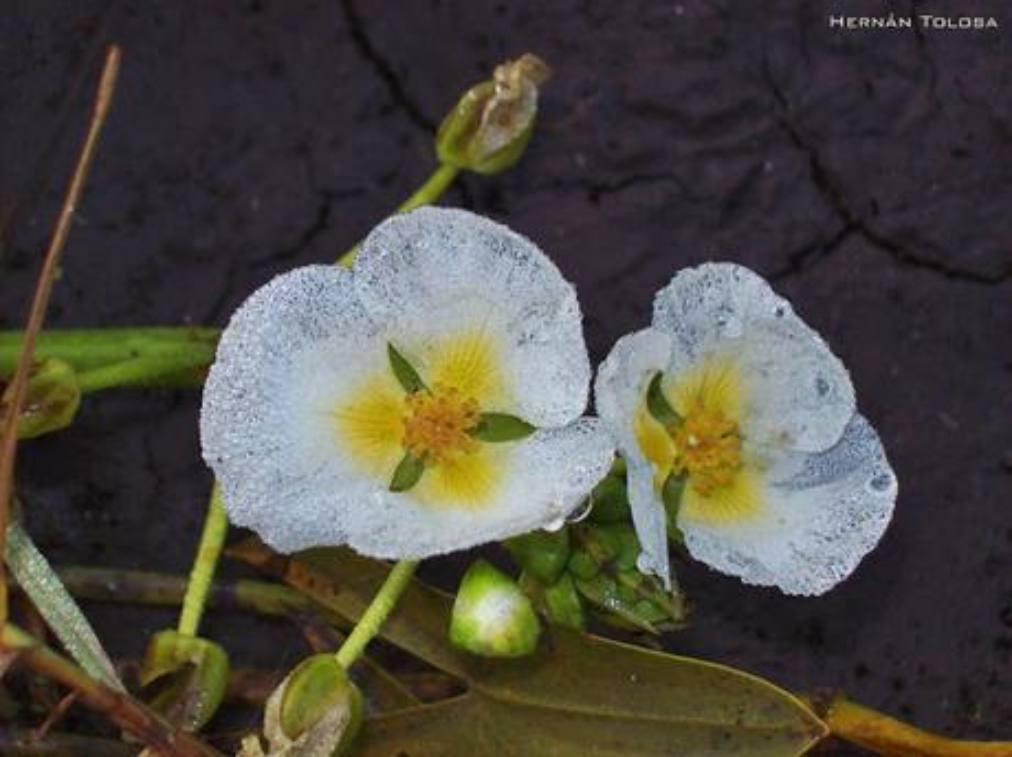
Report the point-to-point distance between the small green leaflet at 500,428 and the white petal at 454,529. 1.1 cm
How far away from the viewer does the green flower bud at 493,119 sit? 18.1 cm
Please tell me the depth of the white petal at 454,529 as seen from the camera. 15.8 cm
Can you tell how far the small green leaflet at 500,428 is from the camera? 16.6 cm
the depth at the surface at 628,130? 19.9 cm
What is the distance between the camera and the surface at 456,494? 16.3 cm
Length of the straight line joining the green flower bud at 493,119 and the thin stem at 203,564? 3.6 cm
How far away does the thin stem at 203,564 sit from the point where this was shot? 17.3 cm
